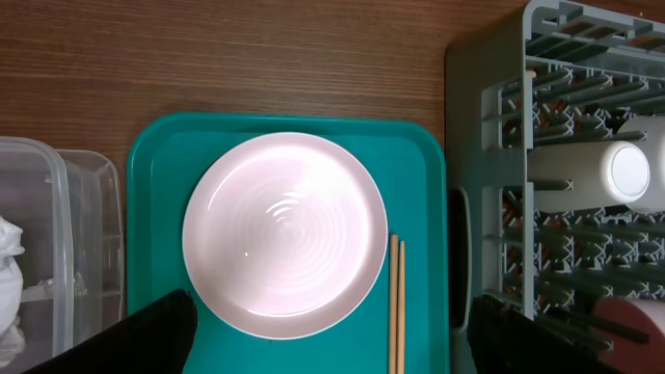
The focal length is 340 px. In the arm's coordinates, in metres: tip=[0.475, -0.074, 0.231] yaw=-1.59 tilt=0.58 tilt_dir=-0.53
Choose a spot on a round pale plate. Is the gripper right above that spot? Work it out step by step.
Round pale plate: at (285, 229)
Where the gripper would land: (255, 233)
Error right in the image ≈ 0.027 m
Error up in the image ≈ 0.004 m
Image right, in the arm's axes = (cos(yaw), sin(yaw)) = (cos(-1.59), sin(-1.59)) = (-0.019, -1.000)
Image up, in the arm's axes = (-sin(yaw), cos(yaw)) = (1.000, -0.019)
Move = error right × image right + error up × image up = 0.027 × (-0.019, -1.000) + 0.004 × (1.000, -0.019) = (0.003, -0.027) m
Goal = tip + move = (0.475, -0.074) + (0.003, -0.027) = (0.478, -0.101) m
Length of the move = √(0.003² + (-0.027)²) = 0.027 m
Lined up (within 0.02 m)? 0.027 ≥ 0.02, so no
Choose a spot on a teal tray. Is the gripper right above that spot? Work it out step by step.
Teal tray: at (188, 139)
Where the gripper would land: (255, 233)
Error right in the image ≈ -0.061 m
Error up in the image ≈ 0.083 m
Image right, in the arm's axes = (cos(yaw), sin(yaw)) = (cos(-1.59), sin(-1.59)) = (-0.019, -1.000)
Image up, in the arm's axes = (-sin(yaw), cos(yaw)) = (1.000, -0.019)
Move = error right × image right + error up × image up = -0.061 × (-0.019, -1.000) + 0.083 × (1.000, -0.019) = (0.084, 0.059) m
Goal = tip + move = (0.475, -0.074) + (0.084, 0.059) = (0.559, -0.015) m
Length of the move = √(0.084² + 0.059²) = 0.103 m
Lined up (within 0.02 m)? 0.103 ≥ 0.02, so no
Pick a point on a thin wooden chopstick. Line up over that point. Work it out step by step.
Thin wooden chopstick: at (393, 237)
Where the gripper would land: (255, 233)
Error right in the image ≈ 0.138 m
Error up in the image ≈ -0.006 m
Image right, in the arm's axes = (cos(yaw), sin(yaw)) = (cos(-1.59), sin(-1.59)) = (-0.019, -1.000)
Image up, in the arm's axes = (-sin(yaw), cos(yaw)) = (1.000, -0.019)
Move = error right × image right + error up × image up = 0.138 × (-0.019, -1.000) + (-0.006) × (1.000, -0.019) = (-0.009, -0.138) m
Goal = tip + move = (0.475, -0.074) + (-0.009, -0.138) = (0.466, -0.212) m
Length of the move = √((-0.009)² + (-0.138)²) = 0.138 m
Already lined up (within 0.02 m)? 0.138 ≥ 0.02, so no
